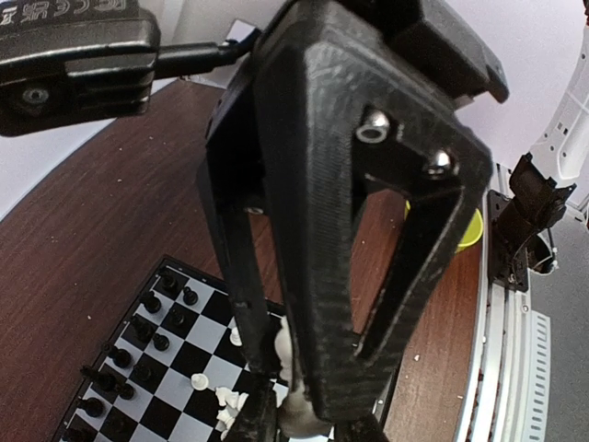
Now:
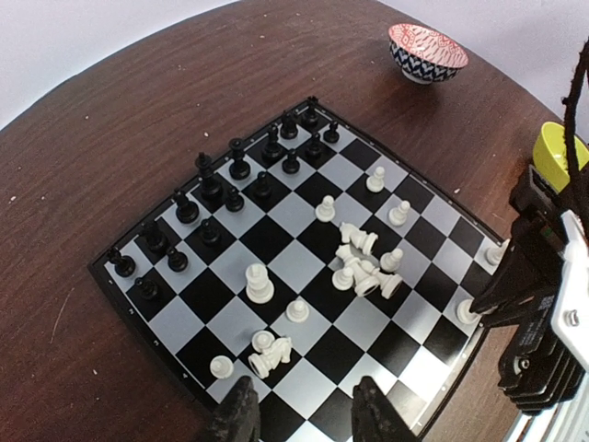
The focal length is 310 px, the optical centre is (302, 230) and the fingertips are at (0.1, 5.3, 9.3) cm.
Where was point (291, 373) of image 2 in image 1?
out of view
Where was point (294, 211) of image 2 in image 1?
[175, 386]
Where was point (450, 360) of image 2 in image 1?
out of view
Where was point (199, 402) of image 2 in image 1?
out of view
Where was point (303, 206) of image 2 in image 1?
[181, 380]
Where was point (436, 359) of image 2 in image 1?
out of view
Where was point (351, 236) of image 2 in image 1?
[226, 399]
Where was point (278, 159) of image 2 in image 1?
[150, 338]
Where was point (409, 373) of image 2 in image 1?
out of view
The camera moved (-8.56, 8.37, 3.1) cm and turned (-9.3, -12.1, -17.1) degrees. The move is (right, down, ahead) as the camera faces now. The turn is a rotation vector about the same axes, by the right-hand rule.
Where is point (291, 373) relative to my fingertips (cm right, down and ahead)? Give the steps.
Same point in image 1: out of view, so can't triangulate
Depth by eye ~ 19.5 cm
Right of the camera ~ -0.8 cm
Down from the camera ~ 9.7 cm
Offset = (right, down, depth) - fingertips = (-0.8, 9.7, 19.5) - (0.1, 5.3, 9.3) = (-0.9, 4.4, 10.2) cm
Is that point where the fingertips would close? no
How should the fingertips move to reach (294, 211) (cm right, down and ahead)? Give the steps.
Same point in image 1: (175, 386)
Lens distortion: too large to triangulate
Depth by eye ~ 25.3 cm
Right of the camera = (x - centre x) * depth / focal length = (294 - 302) * 25.3 / 310 = -0.7 cm
Down from the camera = (y - centre y) * depth / focal length = (211 - 230) * 25.3 / 310 = -1.6 cm
Offset = (right, down, depth) - fingertips = (-0.7, -1.6, 25.3) - (0.1, 5.3, 9.3) = (-0.8, -6.9, 16.0) cm
Is that point where the fingertips would close? no
